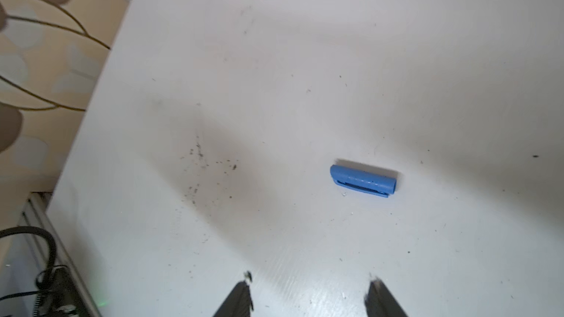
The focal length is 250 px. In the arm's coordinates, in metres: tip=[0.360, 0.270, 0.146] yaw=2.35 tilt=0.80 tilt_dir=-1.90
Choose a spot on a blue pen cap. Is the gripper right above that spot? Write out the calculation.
Blue pen cap: pixel (362, 181)
Where the gripper would land: (370, 251)
Error right in the picture ≈ -0.001 m
Error up in the picture ≈ 0.054 m
Picture right, in the arm's axes = (cos(yaw), sin(yaw)) = (cos(2.35), sin(2.35)) = (-0.703, 0.711)
Picture up, in the arm's axes = (-sin(yaw), cos(yaw)) = (-0.711, -0.703)
Move = error right · picture right + error up · picture up = -0.001 · (-0.703, 0.711) + 0.054 · (-0.711, -0.703) = (-0.038, -0.039) m
Goal = tip + move = (0.360, 0.270) + (-0.038, -0.039) = (0.322, 0.231) m
Length of the move = √((-0.038)² + (-0.039)²) = 0.054 m
Lined up (within 0.02 m)? 0.054 ≥ 0.02, so no
